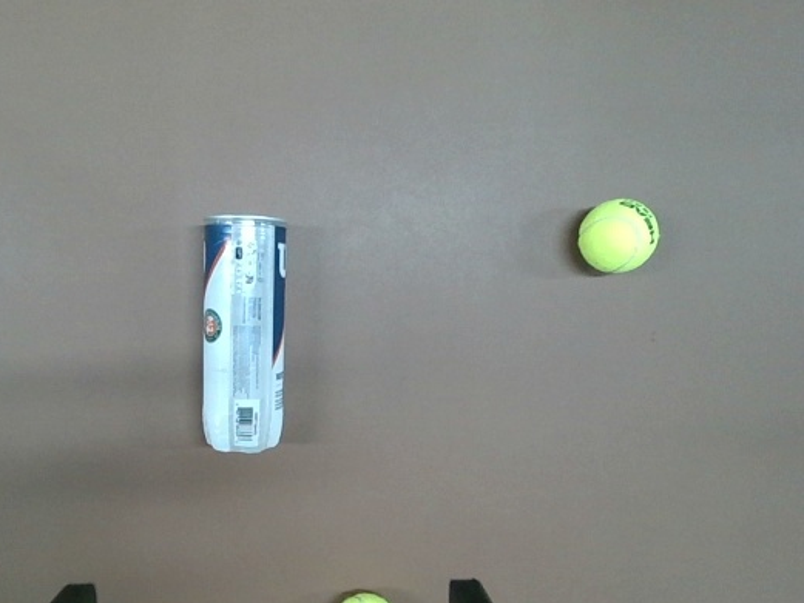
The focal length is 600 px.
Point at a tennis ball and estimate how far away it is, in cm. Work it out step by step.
Position in the image: (621, 230)
Edges: (618, 199), (618, 272)
Span in pixels = 272 - 199 = 73 px
True span: about 6.3 cm
Depth = focal length * true span / span in pixels = 600 * 6.3 / 73 = 51.8 cm
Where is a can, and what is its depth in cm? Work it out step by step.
Position in the image: (243, 245)
Edges: (243, 451), (245, 216)
Span in pixels = sqrt((245 - 243)^2 + (451 - 216)^2) = 235 px
True span: about 19.9 cm
Depth = focal length * true span / span in pixels = 600 * 19.9 / 235 = 50.8 cm
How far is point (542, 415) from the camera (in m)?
0.600
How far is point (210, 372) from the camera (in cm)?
51.6
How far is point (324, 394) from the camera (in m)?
0.594
